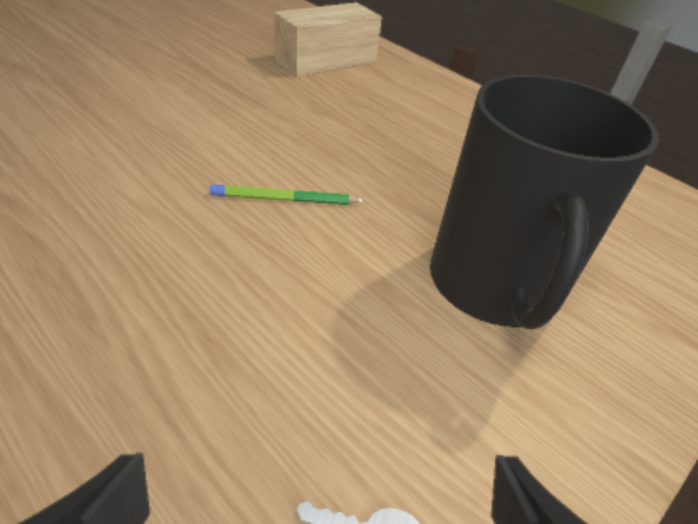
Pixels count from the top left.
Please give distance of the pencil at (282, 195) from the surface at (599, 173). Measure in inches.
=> ~7.9in
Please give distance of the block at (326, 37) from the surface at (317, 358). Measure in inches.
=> ~14.0in
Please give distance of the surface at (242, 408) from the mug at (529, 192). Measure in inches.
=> ~6.5in
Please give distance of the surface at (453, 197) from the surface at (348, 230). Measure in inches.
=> ~3.4in
